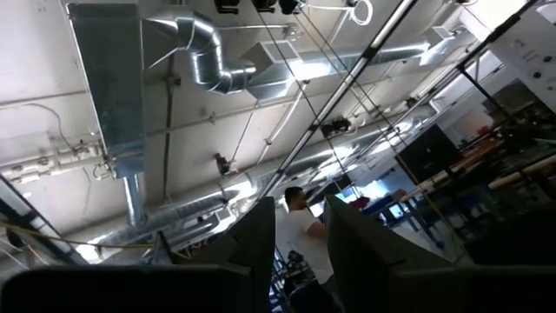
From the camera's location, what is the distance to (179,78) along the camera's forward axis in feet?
7.970

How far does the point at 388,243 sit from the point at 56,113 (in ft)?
8.880

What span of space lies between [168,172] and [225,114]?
1123 millimetres

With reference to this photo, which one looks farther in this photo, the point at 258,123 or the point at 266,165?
the point at 266,165

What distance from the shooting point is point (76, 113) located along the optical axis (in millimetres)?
2228

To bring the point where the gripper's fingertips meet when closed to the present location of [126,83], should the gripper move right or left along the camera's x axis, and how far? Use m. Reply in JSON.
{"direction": "left", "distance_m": 0.977}

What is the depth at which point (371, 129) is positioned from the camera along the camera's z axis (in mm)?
5146

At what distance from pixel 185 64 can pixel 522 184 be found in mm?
2865

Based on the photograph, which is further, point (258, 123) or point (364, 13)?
point (258, 123)

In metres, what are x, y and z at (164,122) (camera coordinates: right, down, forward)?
(-1.108, -0.351, 2.798)

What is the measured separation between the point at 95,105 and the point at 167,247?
1271 millimetres

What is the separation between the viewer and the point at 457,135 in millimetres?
4513

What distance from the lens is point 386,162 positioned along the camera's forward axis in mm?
5118

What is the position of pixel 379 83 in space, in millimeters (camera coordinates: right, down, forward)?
(1530, -1088, 4157)

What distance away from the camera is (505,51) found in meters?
2.356

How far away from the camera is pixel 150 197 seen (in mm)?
3843

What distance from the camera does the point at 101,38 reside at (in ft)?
4.874

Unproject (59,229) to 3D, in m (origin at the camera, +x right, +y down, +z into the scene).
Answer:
(-2.607, 0.874, 3.358)

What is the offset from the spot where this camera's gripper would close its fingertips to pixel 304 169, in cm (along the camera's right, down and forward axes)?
(48.3, 18.3, 476.7)

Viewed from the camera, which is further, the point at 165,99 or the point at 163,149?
the point at 163,149

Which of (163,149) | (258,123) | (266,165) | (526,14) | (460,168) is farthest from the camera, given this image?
(266,165)

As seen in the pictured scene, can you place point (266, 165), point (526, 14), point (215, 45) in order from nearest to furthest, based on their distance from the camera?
point (215, 45)
point (526, 14)
point (266, 165)

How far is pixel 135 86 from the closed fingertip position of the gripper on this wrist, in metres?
2.057

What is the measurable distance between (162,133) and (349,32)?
218.2 centimetres

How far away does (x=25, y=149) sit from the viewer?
2254mm

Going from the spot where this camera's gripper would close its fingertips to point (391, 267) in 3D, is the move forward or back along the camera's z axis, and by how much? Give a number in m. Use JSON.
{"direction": "back", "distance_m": 0.050}

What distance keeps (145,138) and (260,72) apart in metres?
1.116
